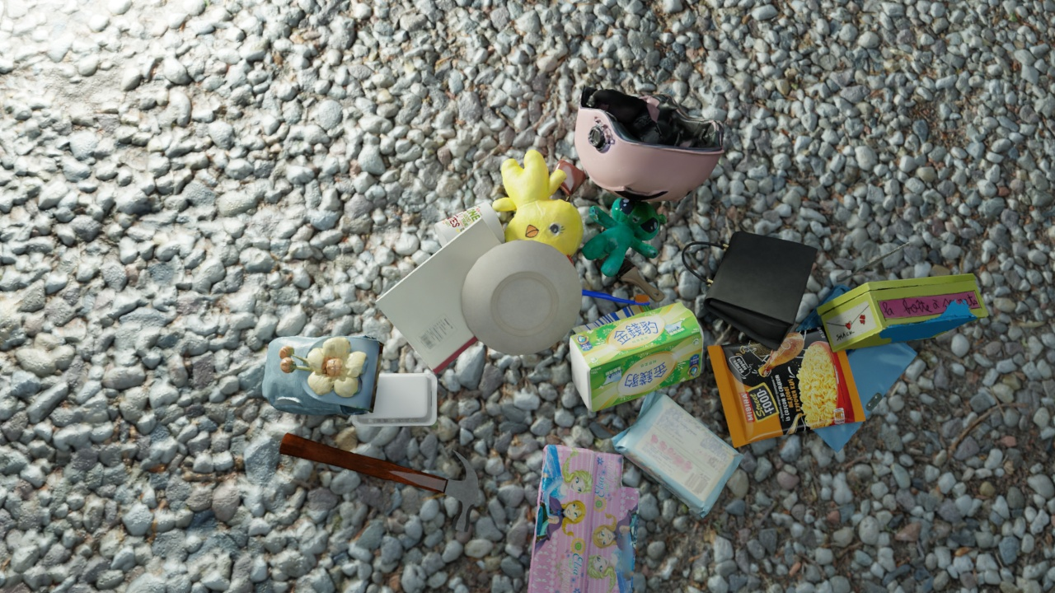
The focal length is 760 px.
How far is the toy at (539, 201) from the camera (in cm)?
120.4
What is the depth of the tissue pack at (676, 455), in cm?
115.7
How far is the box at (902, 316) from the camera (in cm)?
118.5
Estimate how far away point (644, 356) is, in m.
1.118
